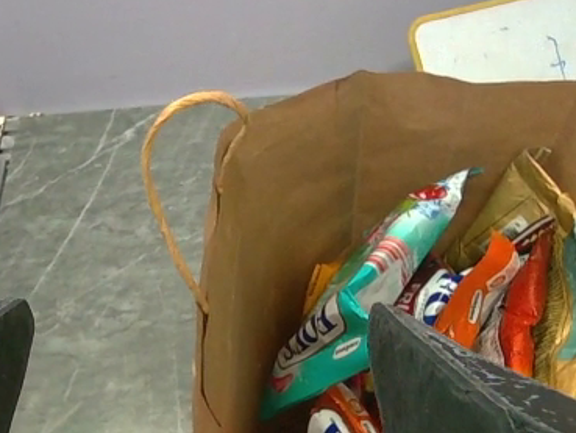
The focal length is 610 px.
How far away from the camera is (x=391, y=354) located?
133mm

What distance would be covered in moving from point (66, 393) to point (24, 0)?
0.39m

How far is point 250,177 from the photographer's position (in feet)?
1.20

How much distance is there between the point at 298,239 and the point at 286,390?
11.4 cm

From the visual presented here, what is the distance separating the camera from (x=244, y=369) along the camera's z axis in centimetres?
36.5

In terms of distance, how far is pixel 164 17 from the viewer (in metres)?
0.64

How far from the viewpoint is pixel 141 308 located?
55.0 cm

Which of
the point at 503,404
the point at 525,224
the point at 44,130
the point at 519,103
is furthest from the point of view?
the point at 44,130

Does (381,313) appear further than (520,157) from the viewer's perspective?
No

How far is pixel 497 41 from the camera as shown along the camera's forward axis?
596 mm

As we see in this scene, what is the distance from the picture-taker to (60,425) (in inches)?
18.94

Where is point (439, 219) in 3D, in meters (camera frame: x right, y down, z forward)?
(0.090, 0.002, 0.380)

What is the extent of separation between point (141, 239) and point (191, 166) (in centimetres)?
10.6

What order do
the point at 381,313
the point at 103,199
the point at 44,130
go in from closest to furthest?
the point at 381,313
the point at 103,199
the point at 44,130

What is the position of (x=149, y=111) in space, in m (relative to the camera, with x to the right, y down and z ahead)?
(-0.163, -0.122, 0.709)

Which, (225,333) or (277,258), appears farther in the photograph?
(277,258)

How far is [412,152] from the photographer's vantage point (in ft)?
1.33

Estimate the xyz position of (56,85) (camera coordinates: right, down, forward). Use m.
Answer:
(-0.268, -0.152, 0.690)

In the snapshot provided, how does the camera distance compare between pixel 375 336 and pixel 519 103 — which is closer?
pixel 375 336

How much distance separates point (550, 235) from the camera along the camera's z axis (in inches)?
15.22

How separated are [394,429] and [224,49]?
606 millimetres

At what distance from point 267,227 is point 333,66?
1.201 ft

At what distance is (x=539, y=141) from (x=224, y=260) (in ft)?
0.67
